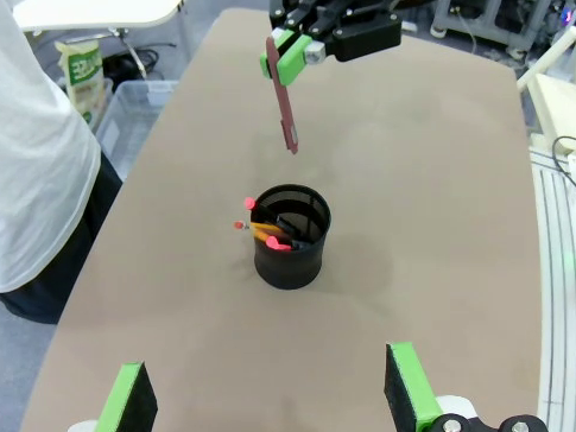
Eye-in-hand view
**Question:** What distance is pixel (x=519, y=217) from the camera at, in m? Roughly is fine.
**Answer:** 0.57 metres.

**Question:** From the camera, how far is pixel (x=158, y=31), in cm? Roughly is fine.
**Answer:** 227 centimetres.

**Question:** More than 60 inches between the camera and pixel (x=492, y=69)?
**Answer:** No.

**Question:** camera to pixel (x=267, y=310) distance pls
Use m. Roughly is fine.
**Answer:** 0.49 metres.

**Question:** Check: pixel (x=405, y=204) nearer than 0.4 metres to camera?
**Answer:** No.

